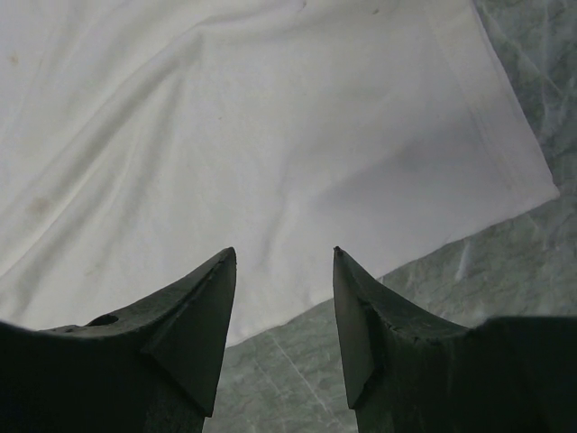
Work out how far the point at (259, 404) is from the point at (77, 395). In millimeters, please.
237 mm

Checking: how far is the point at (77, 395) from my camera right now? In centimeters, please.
4.9 cm

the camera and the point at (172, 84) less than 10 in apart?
yes

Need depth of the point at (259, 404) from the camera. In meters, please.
0.257 m

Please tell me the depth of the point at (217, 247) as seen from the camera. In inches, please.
8.8 in

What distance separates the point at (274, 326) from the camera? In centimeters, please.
23.5 cm

